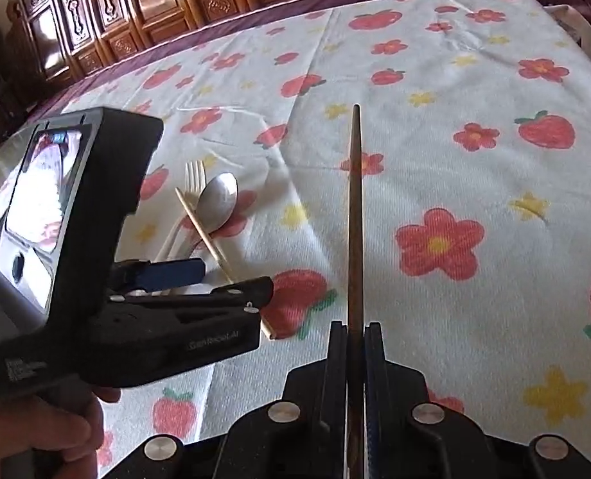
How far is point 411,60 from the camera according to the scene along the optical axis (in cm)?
39.0

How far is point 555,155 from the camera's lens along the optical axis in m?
0.24

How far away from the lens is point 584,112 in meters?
0.26

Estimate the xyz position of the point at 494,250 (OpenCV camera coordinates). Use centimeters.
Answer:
(11.8, 0.7, 21.5)

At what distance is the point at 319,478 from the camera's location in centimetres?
6.5

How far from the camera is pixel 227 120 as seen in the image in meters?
0.43

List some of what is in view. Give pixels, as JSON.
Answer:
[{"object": "dark chopstick", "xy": [354, 216]}]

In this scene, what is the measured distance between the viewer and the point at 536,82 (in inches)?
11.89

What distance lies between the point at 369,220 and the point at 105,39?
166.9 centimetres

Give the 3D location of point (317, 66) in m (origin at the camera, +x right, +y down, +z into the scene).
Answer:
(0.021, -0.209, 0.447)

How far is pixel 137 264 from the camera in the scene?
9.34 inches

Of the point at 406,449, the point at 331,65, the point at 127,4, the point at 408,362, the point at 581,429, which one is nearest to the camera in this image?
the point at 406,449

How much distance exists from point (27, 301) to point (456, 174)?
26.5 cm

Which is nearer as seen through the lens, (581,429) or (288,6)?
(581,429)

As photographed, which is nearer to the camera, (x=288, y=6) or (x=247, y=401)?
(x=247, y=401)

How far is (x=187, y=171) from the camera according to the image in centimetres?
38.6

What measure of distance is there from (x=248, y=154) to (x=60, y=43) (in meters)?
1.77

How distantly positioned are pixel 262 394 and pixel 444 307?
4.44 inches
